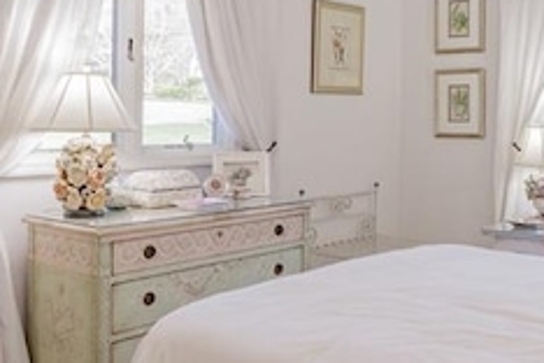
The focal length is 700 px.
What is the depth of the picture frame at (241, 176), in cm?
368.4
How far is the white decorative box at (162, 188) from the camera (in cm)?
327.0
